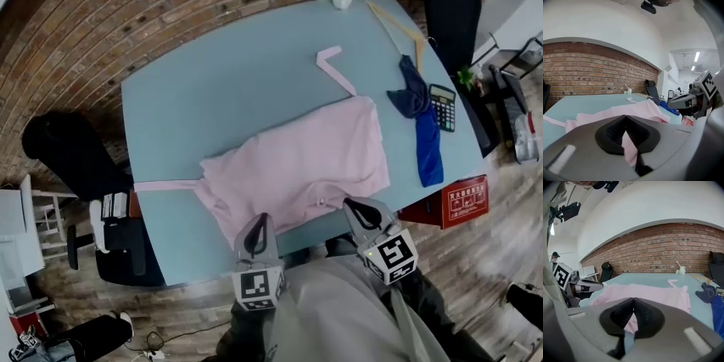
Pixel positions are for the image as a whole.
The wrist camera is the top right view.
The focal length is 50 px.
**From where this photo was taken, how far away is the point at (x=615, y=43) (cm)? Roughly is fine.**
52cm

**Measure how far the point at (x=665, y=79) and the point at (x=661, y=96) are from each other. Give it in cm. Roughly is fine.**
56cm

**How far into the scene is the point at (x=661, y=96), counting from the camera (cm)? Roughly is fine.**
167cm

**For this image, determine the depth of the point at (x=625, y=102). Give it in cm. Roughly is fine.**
51cm

